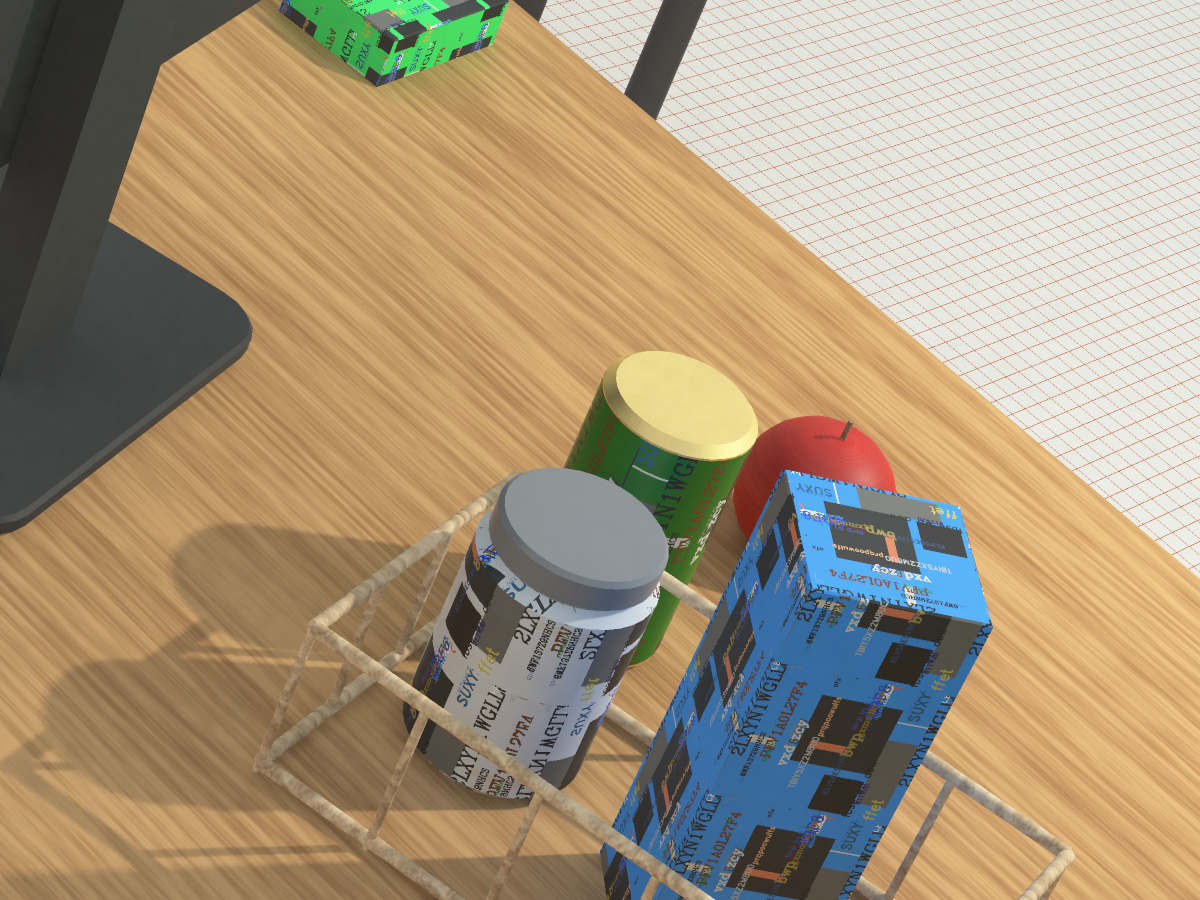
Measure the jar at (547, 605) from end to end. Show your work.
Real size ≈ 10.9 cm
Edge pixels: (486, 738), (606, 480)
Apparent size = √((606 - 486)² + (738 - 480)²) = 285 px
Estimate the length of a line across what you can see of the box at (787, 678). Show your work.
Real size ≈ 9.6 cm
Edge pixels: (702, 638), (928, 746)
Apparent size = √((928 - 702)² + (746 - 638)²) = 250 px
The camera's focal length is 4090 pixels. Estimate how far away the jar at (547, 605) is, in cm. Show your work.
Depth = focal length × real size / apparent size = 4090 × 10.9 / 285 = 156.4 cm
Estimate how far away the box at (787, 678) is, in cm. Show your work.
Depth = focal length × real size / apparent size = 4090 × 9.6 / 250 = 157.1 cm
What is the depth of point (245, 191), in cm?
185.8
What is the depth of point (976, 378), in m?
3.119
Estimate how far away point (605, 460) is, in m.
1.620
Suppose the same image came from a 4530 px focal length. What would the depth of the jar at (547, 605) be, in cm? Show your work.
Depth = focal length × real size / apparent size = 4530 × 10.9 / 285 = 173.3 cm
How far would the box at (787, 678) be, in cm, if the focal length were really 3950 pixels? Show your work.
Depth = focal length × real size / apparent size = 3950 × 9.6 / 250 = 151.7 cm
